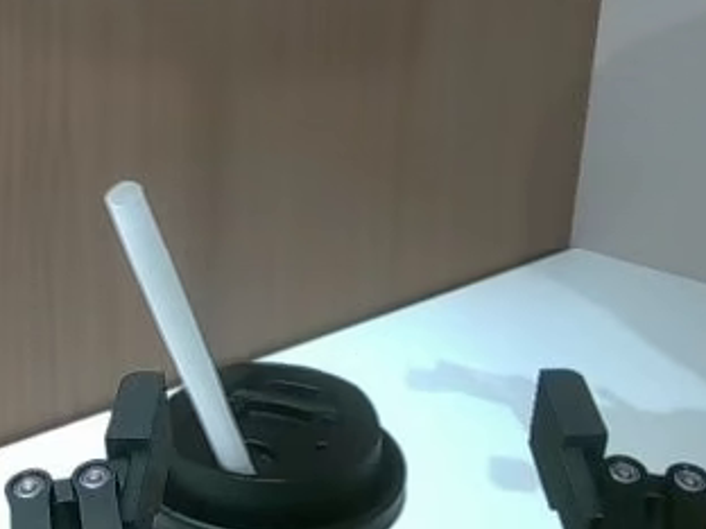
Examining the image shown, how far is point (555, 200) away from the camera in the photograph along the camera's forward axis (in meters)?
0.841

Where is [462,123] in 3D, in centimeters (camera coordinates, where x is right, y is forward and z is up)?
(8.5, 69.0, 11.0)

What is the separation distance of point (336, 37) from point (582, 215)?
40.3 centimetres

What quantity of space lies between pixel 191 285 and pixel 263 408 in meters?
0.221

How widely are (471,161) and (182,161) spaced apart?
11.60 inches

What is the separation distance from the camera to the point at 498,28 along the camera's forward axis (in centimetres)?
68.7

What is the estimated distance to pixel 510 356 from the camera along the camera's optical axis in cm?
63.7

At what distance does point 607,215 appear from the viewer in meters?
0.852

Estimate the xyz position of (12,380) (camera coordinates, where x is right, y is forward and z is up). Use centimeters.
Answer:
(-17.4, 45.1, -5.9)

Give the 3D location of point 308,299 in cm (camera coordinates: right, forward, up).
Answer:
(-3.0, 61.2, -2.3)

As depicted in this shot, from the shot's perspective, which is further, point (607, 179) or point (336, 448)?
point (607, 179)

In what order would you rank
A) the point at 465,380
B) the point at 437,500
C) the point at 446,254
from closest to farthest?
the point at 437,500
the point at 465,380
the point at 446,254

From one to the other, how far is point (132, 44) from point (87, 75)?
3.0 centimetres

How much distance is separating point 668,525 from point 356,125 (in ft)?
1.539

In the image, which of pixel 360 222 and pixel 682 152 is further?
pixel 682 152

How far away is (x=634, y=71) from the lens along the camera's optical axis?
0.787 m

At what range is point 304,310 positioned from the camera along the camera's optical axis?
2.005 ft

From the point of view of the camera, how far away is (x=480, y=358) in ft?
2.051

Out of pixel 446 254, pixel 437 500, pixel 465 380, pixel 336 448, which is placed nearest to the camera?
pixel 336 448

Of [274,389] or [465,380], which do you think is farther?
[465,380]

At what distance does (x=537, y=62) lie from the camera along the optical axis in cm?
74.4

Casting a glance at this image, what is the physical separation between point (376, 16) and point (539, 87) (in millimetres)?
230

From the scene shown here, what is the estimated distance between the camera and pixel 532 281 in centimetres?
79.6
